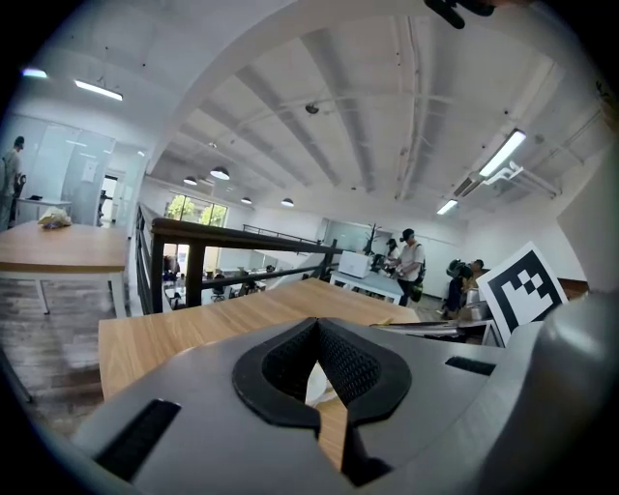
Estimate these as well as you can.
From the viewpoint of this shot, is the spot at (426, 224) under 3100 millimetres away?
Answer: No
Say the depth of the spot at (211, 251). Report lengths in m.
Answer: 5.47 metres or so.
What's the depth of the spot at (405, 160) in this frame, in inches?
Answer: I'd estimate 105 inches.
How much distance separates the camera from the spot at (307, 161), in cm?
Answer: 455 centimetres or so.
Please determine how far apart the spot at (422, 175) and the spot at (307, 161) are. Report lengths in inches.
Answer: Close to 140 inches.
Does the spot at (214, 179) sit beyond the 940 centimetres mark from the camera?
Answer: No
